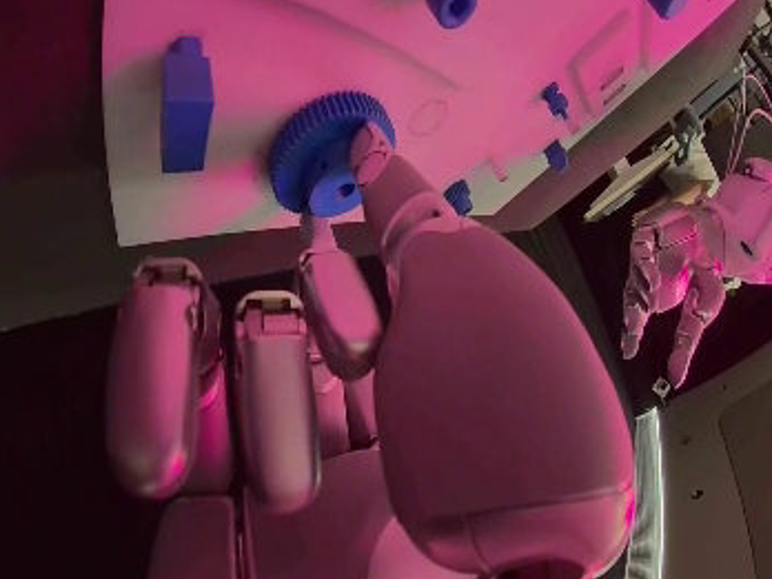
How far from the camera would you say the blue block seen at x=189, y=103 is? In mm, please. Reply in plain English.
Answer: The camera sees the blue block seen at x=189, y=103 at a depth of 55 mm.
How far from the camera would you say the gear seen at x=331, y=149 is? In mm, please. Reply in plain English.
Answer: The camera sees the gear seen at x=331, y=149 at a depth of 115 mm.
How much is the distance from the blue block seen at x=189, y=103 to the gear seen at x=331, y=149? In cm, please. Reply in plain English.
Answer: In the real scene, the blue block seen at x=189, y=103 and the gear seen at x=331, y=149 are separated by 6.4 cm, point to point.
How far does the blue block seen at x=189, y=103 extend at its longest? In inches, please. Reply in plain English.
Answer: End to end, the blue block seen at x=189, y=103 spans about 1.2 in.
